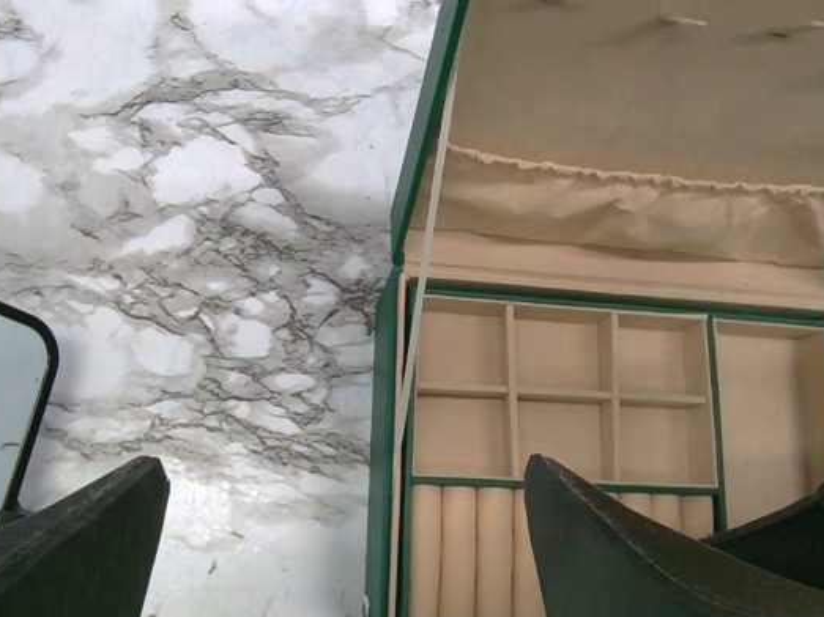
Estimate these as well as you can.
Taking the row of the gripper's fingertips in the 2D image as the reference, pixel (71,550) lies below it.
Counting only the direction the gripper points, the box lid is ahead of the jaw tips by 16.7 centimeters.
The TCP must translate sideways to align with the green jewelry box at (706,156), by 14.5 centimeters to the right.
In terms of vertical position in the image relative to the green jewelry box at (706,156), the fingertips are further down.
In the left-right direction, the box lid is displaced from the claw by 16.5 centimeters to the right.
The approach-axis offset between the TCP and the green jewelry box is 17.0 centimeters.
